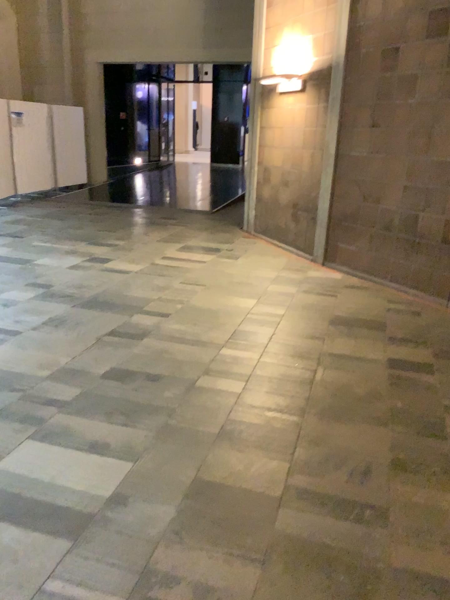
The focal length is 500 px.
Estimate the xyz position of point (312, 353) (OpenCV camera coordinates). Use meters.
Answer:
(0.65, 0.45, 3.69)

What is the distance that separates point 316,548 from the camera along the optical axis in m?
1.94

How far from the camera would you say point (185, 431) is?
266cm

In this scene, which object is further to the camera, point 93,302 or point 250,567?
point 93,302

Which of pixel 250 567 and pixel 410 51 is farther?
pixel 410 51

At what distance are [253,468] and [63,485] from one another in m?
0.87

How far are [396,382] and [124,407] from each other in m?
1.78

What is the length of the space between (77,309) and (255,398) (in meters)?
2.01

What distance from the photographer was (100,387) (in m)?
3.08

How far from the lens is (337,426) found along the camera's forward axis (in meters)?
2.78

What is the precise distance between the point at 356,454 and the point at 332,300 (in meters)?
2.54

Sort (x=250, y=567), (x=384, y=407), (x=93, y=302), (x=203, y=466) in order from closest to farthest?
(x=250, y=567) < (x=203, y=466) < (x=384, y=407) < (x=93, y=302)

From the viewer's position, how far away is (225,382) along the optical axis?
3.21 m

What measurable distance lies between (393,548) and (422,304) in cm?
321

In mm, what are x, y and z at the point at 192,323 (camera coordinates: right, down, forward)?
(-265, 249, 4145)

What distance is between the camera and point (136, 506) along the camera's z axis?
2.11 m

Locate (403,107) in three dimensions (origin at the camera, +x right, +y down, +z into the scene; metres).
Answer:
(1.69, -1.75, 4.72)

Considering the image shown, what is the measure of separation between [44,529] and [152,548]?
44 centimetres

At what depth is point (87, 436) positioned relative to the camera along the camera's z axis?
258cm

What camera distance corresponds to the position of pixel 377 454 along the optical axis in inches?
100

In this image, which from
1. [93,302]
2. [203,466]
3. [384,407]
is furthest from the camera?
[93,302]

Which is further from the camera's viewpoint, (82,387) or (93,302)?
(93,302)

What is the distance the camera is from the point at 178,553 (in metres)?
1.89
